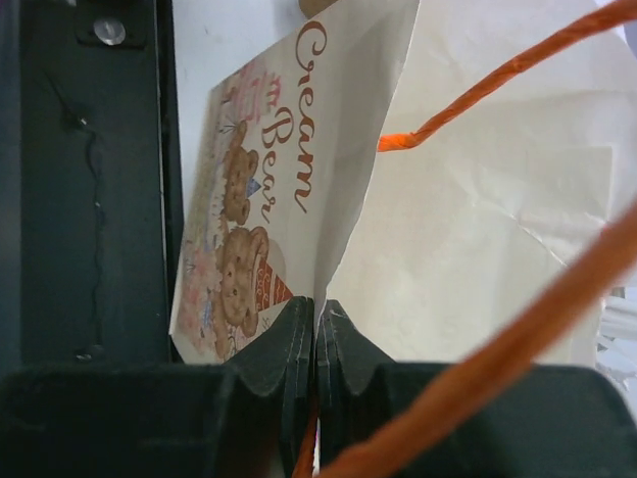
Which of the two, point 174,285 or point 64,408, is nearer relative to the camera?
point 64,408

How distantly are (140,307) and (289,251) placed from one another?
345mm

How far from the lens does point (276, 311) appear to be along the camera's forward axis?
0.401ft

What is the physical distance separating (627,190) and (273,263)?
7.68 inches

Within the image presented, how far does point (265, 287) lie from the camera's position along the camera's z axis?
129mm

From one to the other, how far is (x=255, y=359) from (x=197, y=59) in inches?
18.25

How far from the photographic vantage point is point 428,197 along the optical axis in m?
0.199

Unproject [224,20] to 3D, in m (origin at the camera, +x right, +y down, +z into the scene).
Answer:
(-0.114, -0.263, 0.480)

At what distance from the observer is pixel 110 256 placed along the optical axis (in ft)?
1.348

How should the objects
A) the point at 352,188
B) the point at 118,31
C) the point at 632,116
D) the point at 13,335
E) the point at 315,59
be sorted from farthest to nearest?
the point at 118,31
the point at 13,335
the point at 632,116
the point at 315,59
the point at 352,188

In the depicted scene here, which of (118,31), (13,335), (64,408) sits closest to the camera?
(64,408)

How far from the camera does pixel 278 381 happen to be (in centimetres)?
7.0

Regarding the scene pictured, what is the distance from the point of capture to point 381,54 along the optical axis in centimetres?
10.1

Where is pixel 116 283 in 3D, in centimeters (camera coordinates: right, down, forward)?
(-20.7, 4.6, 40.9)

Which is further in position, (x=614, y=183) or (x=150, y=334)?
(x=150, y=334)

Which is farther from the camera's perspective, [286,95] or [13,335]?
[13,335]

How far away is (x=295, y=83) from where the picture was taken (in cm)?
13.0

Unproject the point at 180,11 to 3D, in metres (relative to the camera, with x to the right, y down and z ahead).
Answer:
(-0.163, -0.267, 0.467)

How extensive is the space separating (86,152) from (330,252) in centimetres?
41.3

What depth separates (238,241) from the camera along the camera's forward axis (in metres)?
0.151

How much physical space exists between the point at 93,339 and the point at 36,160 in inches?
7.55

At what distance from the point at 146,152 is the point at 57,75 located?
4.81 inches

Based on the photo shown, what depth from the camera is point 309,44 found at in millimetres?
125
